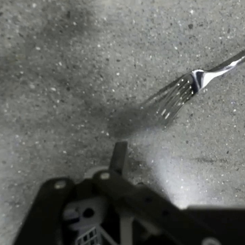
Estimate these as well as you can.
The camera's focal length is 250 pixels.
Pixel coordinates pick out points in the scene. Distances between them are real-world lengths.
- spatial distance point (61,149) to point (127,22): 0.126 m
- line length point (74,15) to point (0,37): 0.052 m
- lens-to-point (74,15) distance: 0.178 m
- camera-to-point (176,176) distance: 0.293 m
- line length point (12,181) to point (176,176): 0.173 m
